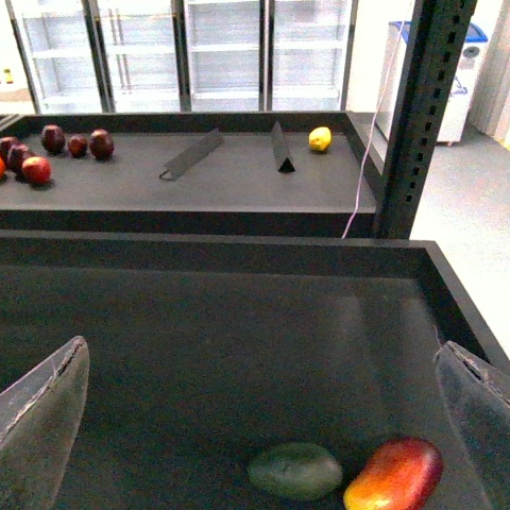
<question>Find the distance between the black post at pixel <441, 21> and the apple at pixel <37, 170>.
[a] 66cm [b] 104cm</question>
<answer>b</answer>
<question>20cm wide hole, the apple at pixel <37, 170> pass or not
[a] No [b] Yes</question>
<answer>b</answer>
